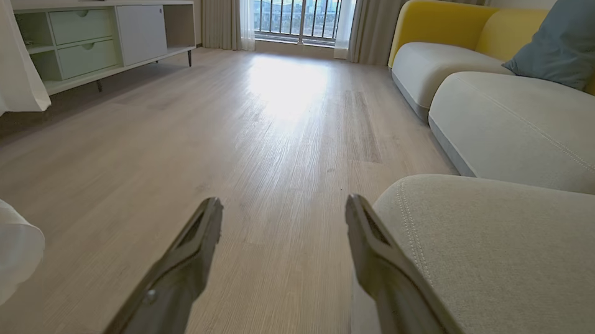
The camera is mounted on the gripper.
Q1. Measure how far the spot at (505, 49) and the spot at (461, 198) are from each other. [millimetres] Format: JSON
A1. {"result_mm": 2099}

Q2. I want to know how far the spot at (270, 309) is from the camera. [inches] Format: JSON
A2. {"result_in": 26.0}

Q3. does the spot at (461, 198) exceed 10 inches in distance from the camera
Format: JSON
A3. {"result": true}

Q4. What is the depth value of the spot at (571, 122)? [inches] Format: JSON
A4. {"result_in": 33.1}

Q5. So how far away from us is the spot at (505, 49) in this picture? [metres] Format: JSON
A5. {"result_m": 2.029}

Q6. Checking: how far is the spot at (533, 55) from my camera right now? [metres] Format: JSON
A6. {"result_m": 1.514}

